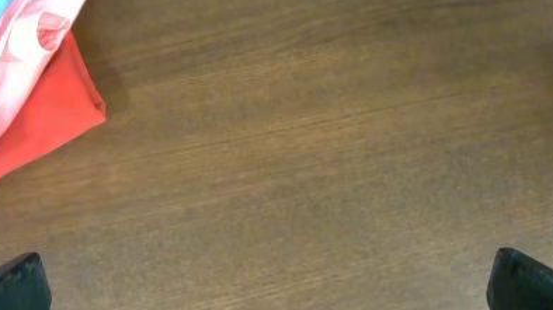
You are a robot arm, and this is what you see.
- Approach-axis distance from fingertips to the fabric at (63, 108), please. [inches]
- About 7.9 in.
- Which way must you shift to be aligned with the fabric at (63, 108): left or right?
- Left.
